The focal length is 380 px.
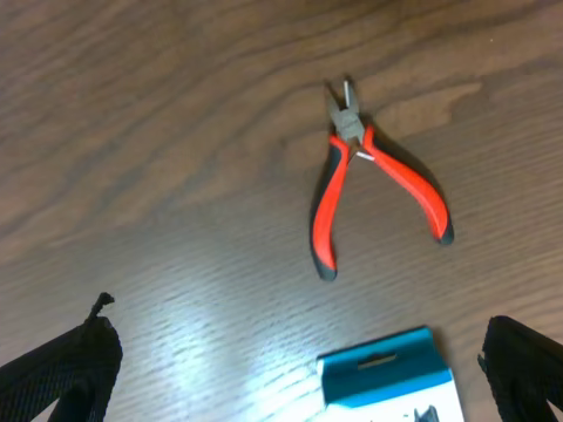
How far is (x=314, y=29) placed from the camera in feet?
0.668

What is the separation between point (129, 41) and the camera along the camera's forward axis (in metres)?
0.209

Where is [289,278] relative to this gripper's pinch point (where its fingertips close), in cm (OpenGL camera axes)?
(0.1, -0.6, -13.5)

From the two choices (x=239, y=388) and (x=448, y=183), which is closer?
(x=448, y=183)

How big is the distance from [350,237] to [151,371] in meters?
0.151

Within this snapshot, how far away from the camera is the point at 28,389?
0.068 meters

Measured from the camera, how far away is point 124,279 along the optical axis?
0.768ft

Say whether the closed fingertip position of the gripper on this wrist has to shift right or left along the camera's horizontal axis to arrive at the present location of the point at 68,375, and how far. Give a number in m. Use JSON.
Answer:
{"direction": "left", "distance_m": 0.047}

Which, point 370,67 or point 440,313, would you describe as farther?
point 440,313

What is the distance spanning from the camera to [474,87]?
20.6 centimetres

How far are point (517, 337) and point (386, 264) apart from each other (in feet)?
0.474

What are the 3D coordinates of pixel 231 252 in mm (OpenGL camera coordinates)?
(-29, -25, -228)

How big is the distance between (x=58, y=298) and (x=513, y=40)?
0.304 meters

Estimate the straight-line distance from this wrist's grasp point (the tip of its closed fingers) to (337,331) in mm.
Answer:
149

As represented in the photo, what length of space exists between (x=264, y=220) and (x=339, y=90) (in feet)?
0.279

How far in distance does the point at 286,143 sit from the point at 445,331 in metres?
0.151

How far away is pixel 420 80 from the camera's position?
0.676ft

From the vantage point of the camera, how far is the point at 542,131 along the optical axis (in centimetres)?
20.8

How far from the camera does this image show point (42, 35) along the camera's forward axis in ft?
0.688

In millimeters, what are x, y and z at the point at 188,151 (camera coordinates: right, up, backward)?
(-53, 34, -218)

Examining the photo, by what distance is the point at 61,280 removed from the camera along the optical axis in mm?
236

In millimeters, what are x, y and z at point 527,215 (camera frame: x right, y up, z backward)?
(145, -2, -217)

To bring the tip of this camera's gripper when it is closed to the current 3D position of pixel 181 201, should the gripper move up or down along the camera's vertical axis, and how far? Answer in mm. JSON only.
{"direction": "up", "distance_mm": 40}

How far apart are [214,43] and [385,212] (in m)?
0.134
